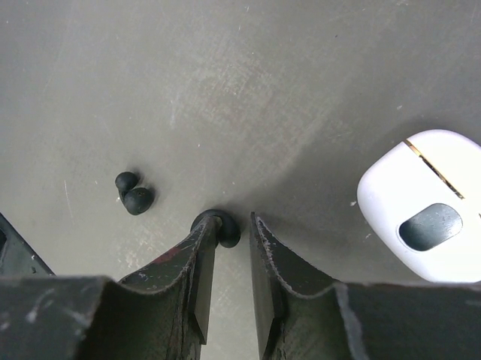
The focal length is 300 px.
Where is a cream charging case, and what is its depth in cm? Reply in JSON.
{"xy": [419, 194], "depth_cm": 9.8}
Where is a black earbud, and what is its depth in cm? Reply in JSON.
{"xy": [137, 200], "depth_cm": 16.7}
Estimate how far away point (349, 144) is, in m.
0.13
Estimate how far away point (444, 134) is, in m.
0.10
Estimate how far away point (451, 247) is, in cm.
9.7
